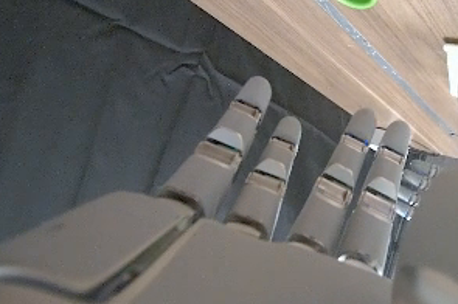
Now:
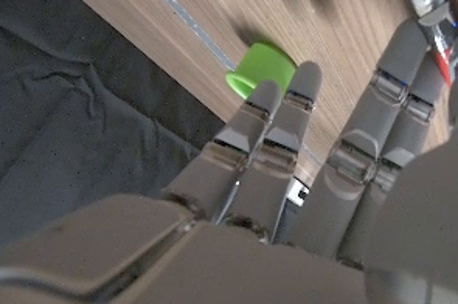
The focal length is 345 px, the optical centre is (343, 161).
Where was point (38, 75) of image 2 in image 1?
[170, 69]
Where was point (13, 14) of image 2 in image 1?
[145, 22]
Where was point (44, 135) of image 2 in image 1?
[183, 118]
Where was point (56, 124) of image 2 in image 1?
[189, 108]
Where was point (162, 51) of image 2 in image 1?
[255, 20]
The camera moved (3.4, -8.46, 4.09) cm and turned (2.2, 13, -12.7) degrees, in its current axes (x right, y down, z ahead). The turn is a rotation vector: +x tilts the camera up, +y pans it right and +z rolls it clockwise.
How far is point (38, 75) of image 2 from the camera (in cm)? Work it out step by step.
Match in image 1: (170, 69)
Lens distortion: small, but non-square pixels can throw off triangulation
Depth by eye ~ 44.3 cm
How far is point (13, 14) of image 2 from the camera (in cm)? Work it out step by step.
Match in image 1: (145, 22)
Lens distortion: small, but non-square pixels can throw off triangulation
Depth by eye ~ 40.6 cm
